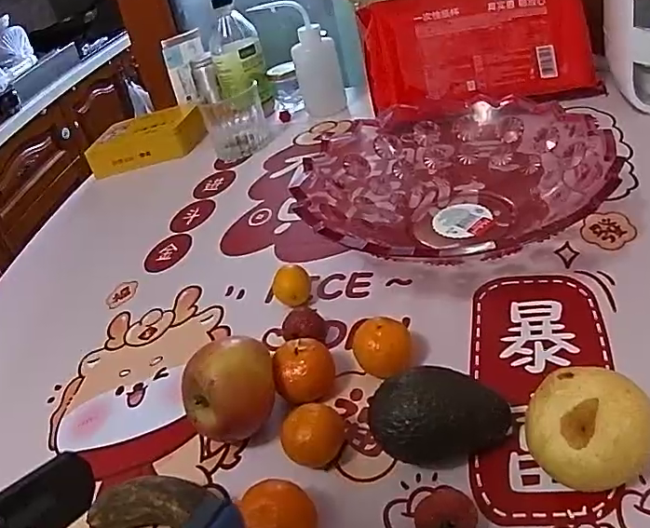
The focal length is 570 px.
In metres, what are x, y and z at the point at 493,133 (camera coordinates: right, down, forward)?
(0.163, -0.134, 0.545)

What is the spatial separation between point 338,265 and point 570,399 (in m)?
0.268

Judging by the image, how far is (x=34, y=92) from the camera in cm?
163.2

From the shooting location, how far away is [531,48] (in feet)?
2.060

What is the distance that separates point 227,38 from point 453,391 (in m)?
0.662

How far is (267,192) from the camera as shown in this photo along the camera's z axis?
64.3 centimetres

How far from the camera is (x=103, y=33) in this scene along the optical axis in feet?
6.789

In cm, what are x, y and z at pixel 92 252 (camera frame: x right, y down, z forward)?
(-28.8, -2.1, 66.0)

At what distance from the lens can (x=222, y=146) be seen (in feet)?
2.422

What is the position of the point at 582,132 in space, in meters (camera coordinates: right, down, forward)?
(0.226, -0.126, 0.469)

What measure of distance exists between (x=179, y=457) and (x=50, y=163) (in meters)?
1.575

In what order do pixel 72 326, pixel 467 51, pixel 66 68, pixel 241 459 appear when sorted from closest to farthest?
pixel 241 459
pixel 72 326
pixel 467 51
pixel 66 68

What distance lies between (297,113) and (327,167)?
32.8 centimetres

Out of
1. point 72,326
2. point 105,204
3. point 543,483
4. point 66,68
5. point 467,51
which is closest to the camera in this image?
point 543,483

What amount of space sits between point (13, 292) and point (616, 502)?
69.4 cm

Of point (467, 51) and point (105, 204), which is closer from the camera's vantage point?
point (467, 51)

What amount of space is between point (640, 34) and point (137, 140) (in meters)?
0.683

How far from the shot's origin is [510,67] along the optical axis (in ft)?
2.089

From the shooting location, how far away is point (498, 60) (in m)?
0.634

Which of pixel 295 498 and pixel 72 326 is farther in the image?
pixel 72 326

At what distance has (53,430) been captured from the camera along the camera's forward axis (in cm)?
43.5

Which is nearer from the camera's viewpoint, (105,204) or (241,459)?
(241,459)

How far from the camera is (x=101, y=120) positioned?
1892mm
